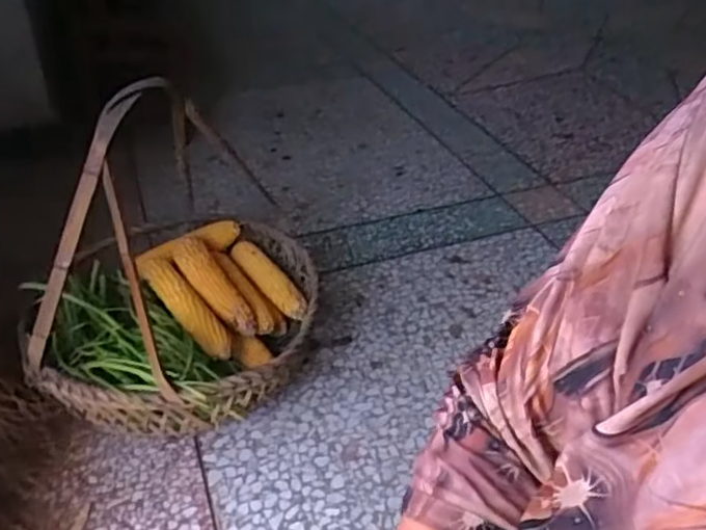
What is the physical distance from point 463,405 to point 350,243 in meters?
1.099

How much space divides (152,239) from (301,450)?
49.2 cm

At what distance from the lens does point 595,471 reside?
0.897ft

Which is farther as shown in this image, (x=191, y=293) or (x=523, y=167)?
(x=523, y=167)

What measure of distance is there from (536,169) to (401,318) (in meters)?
0.810

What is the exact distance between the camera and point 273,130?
1.922 m

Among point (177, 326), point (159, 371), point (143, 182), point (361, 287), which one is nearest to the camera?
point (159, 371)

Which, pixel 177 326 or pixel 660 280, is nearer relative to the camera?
pixel 660 280

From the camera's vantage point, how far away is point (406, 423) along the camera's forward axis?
1.058 m

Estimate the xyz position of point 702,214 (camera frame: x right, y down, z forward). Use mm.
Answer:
(127, -18, 237)

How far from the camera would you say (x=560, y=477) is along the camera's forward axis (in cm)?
29.5

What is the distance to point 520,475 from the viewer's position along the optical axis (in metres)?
0.367

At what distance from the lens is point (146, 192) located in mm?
1571

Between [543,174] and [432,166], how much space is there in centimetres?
31.5

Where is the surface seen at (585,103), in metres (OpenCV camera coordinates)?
(0.828, -0.576, 2.333)

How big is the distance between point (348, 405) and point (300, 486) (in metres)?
0.176

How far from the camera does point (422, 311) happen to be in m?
1.291

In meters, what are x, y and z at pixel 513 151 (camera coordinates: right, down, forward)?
(0.481, -0.341, 1.964)

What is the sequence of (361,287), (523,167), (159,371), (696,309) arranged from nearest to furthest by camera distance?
(696,309) → (159,371) → (361,287) → (523,167)

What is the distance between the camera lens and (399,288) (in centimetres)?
136.1

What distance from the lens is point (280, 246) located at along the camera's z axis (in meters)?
1.210

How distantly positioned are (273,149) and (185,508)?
3.683 ft

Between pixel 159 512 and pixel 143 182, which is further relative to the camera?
pixel 143 182
